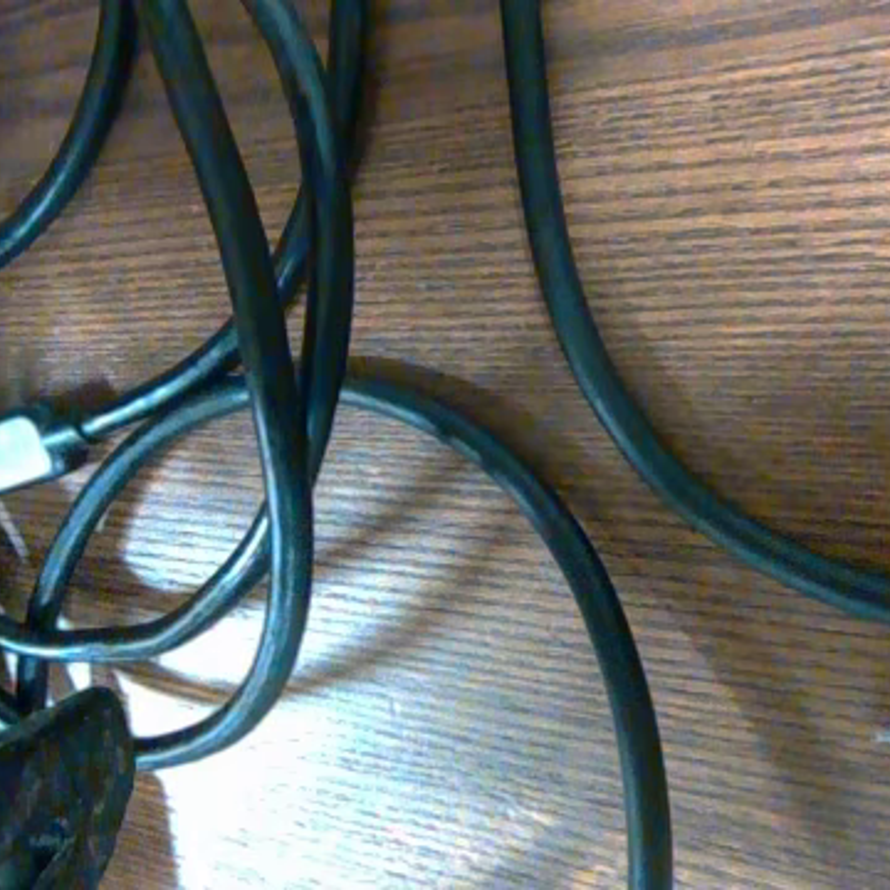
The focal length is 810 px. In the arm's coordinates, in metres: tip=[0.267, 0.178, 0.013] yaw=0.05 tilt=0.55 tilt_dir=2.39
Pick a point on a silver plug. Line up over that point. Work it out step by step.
Silver plug: at (11, 446)
Going straight down, the gripper lands at: (593, 674)
Gap right in the picture ≈ -0.118 m
Gap up in the picture ≈ 0.031 m
Picture right, in the arm's axes = (cos(yaw), sin(yaw)) = (cos(0.05), sin(0.05)) = (0.999, 0.050)
Picture up, in the arm's axes = (-sin(yaw), cos(yaw)) = (-0.050, 0.999)
Move = gap right × picture right + gap up × picture up = -0.118 × (0.999, 0.050) + 0.031 × (-0.050, 0.999) = (-0.119, 0.025) m
Goal = tip + move = (0.267, 0.178) + (-0.119, 0.025) = (0.148, 0.203) m
Distance to move = √((-0.119)² + 0.025²) = 0.122 m
Lined up to begin with (within 0.02 m)? 0.122 ≥ 0.02, so no
